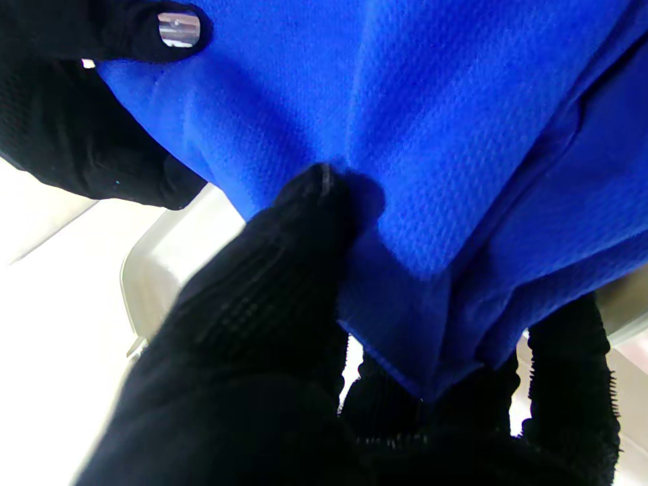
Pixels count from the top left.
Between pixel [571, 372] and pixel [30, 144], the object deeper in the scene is pixel [30, 144].
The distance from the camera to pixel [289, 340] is sixty-five millimetres.
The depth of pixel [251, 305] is sixty-four millimetres.
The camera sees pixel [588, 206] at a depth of seventy-seven millimetres.
